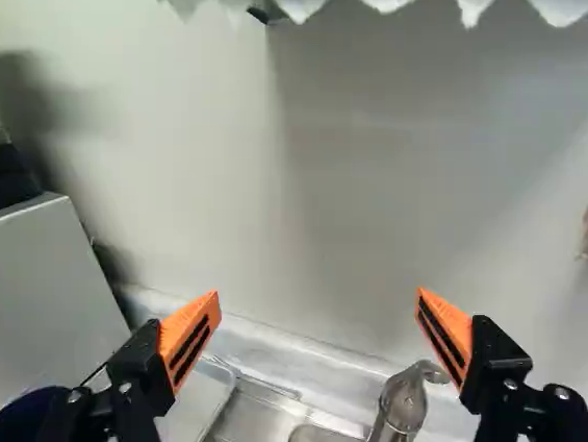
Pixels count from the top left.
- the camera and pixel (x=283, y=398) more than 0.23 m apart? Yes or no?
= yes
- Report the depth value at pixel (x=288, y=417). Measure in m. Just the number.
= 0.383
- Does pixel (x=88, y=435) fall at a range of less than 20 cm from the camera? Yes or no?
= yes
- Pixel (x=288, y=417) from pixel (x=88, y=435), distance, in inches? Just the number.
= 14.6
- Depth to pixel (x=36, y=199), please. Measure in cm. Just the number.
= 35.2
